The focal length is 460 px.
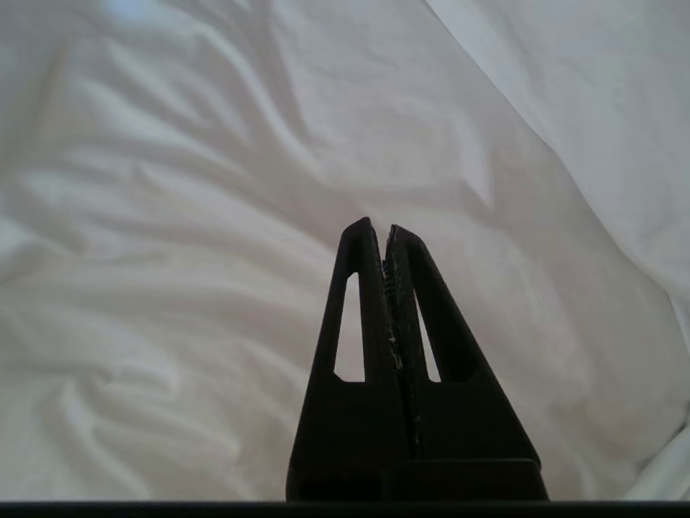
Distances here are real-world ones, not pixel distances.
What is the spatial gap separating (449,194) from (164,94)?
27.9cm

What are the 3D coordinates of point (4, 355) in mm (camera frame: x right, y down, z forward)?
(-273, 78, 376)

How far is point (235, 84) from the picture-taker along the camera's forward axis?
16.73 inches

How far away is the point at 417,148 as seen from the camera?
0.364m

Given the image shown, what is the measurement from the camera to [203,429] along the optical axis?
1.094 ft

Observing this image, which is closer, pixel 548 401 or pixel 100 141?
pixel 548 401

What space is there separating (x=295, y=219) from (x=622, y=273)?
0.238m

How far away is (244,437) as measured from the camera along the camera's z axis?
329 mm

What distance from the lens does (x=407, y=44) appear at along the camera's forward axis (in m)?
0.390

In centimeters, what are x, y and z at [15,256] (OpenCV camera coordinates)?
(-27.5, -0.2, 39.1)

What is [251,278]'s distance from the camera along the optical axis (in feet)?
1.179

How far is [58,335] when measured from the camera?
1.233 feet

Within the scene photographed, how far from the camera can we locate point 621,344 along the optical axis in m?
0.299

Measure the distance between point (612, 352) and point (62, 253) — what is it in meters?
0.422

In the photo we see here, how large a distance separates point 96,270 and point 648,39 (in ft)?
1.384

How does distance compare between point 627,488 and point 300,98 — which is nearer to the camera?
point 627,488

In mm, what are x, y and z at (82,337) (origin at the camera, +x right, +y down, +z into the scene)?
(-208, 62, 370)

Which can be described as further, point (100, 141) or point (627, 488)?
point (100, 141)

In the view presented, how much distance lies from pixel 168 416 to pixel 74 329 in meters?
0.112

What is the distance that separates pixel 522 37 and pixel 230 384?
1.052 ft

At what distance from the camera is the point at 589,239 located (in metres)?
0.312
